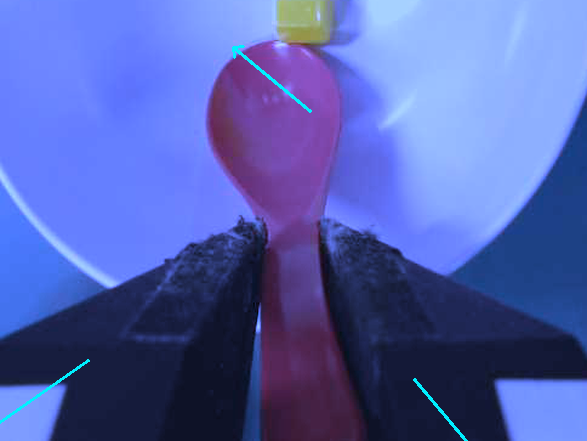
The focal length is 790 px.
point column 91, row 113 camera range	21.7 centimetres
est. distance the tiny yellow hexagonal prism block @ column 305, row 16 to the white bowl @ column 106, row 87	5.9 centimetres
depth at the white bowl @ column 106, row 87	22.1 centimetres
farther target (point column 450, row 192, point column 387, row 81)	point column 387, row 81
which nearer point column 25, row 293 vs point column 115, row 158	point column 115, row 158
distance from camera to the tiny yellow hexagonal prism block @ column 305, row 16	21.5 centimetres
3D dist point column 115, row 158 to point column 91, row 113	1.4 centimetres
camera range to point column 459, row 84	20.6 centimetres
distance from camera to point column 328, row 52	22.7 centimetres
